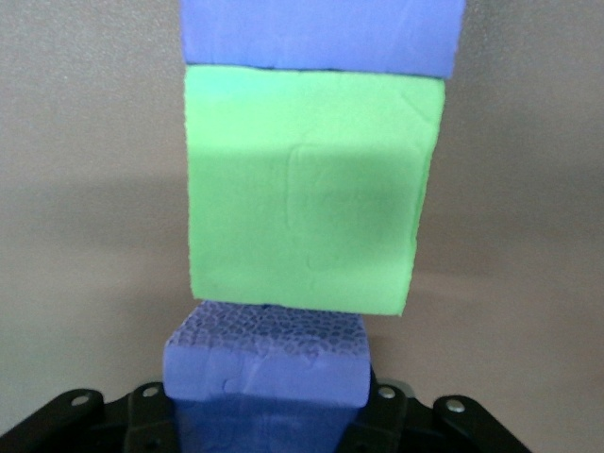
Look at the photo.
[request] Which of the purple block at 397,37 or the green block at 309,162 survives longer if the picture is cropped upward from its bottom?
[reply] The purple block.
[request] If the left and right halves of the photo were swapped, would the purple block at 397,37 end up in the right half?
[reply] No.
